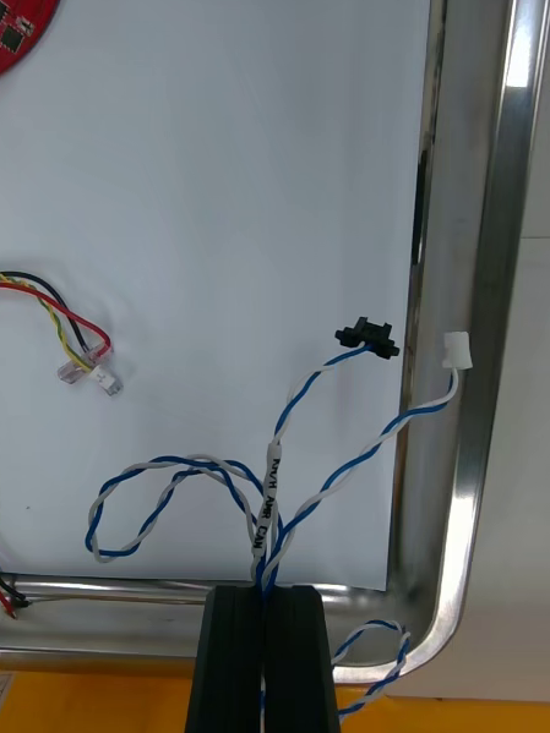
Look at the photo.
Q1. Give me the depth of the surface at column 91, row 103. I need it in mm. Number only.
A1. 160

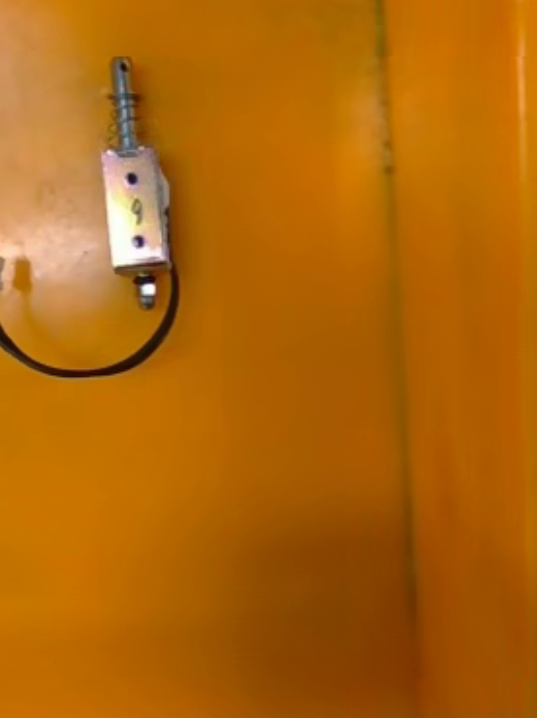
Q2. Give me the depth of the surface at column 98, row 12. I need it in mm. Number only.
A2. 194

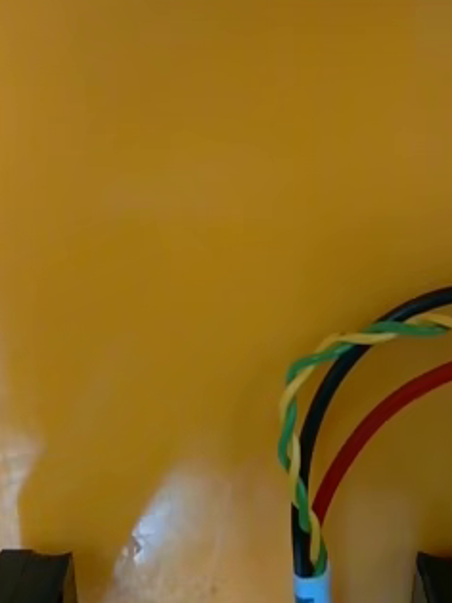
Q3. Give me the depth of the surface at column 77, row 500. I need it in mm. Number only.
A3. 105

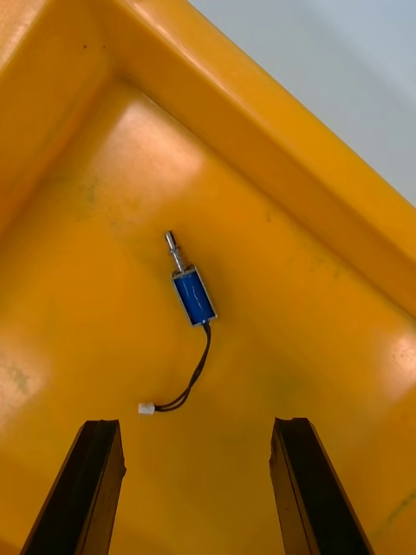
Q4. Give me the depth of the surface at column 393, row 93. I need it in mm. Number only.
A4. 184

